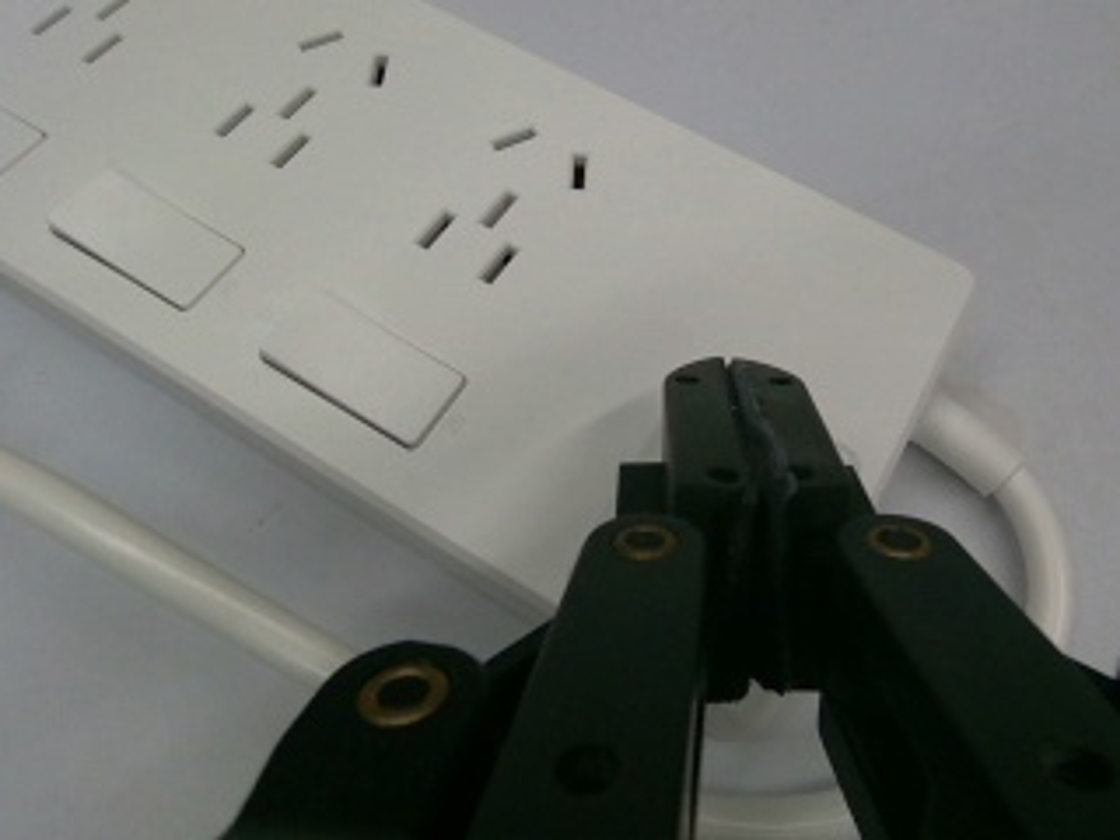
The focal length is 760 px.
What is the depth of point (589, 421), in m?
0.11
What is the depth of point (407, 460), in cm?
11.0
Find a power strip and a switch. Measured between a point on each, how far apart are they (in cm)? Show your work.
Power strip: at (404, 246), depth ≈ 12.4 cm
Switch: at (117, 218), depth ≈ 12.3 cm
Difference across the image ≈ 4.7 cm
Depth difference = 12.4 - 12.3 = 0.1 cm
Straight-line distance = √(difference across the image² + depth difference²) = √(4.7² + 0.1²) = 4.7 cm
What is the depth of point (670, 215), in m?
0.13
